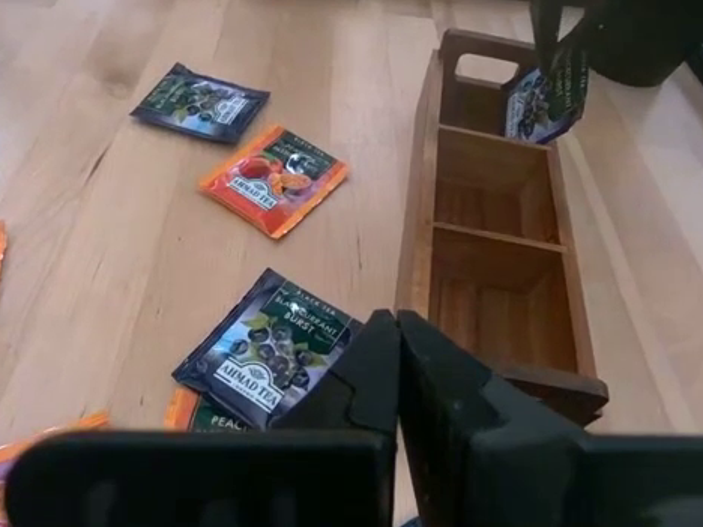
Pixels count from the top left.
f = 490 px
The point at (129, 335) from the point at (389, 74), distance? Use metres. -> In the real scene, the point at (129, 335) and the point at (389, 74) are separated by 0.284 metres, point to point.
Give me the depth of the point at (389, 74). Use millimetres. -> Measured from the camera, the point at (389, 74) is 398 millimetres away.
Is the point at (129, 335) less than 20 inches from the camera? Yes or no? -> Yes
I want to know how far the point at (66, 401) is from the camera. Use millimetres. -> The estimated depth of the point at (66, 401) from the camera is 214 millimetres.
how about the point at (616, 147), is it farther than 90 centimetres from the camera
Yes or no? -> No
